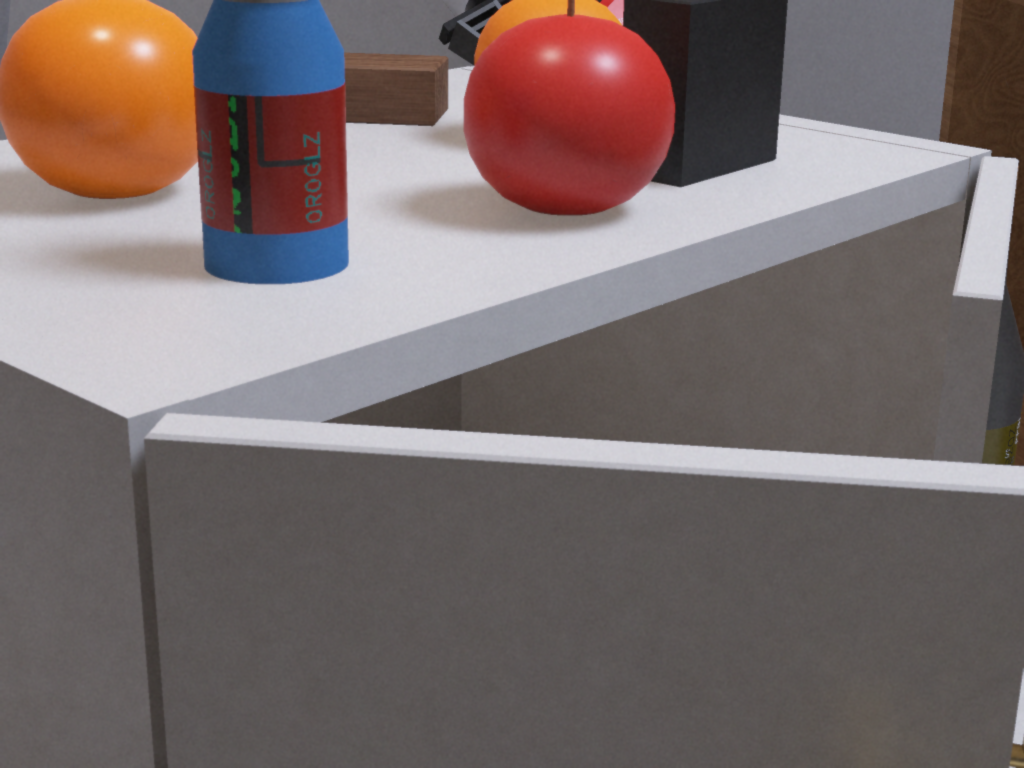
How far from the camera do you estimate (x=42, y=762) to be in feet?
1.438

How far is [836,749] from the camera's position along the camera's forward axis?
35.9cm

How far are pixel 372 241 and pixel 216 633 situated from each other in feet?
0.566

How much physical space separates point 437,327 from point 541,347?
0.396m

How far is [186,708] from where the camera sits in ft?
1.241

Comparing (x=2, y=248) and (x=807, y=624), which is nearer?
(x=807, y=624)

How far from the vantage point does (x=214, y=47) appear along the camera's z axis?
443mm

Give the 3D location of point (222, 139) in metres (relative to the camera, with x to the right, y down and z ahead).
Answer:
(-0.082, -0.069, 0.449)

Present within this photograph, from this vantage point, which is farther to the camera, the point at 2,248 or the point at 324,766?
the point at 2,248

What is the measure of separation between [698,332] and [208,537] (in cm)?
42.4

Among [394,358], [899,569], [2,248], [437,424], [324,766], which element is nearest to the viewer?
[899,569]

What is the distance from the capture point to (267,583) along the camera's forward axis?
1.193 ft

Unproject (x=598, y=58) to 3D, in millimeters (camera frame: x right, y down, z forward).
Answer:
(27, -103, 503)

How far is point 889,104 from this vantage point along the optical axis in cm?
421.3

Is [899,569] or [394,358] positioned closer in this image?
[899,569]

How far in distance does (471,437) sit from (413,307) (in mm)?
95

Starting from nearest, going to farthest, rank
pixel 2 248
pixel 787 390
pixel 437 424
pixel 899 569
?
pixel 899 569 → pixel 2 248 → pixel 787 390 → pixel 437 424

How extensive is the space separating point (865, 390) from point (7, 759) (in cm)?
39.7

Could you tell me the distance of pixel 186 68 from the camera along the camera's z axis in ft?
1.731

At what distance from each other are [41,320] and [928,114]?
3966 mm

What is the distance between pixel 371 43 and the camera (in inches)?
194.73

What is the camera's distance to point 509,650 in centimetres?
36.1

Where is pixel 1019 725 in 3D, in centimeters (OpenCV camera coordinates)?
(22.4, 15.1, 70.4)
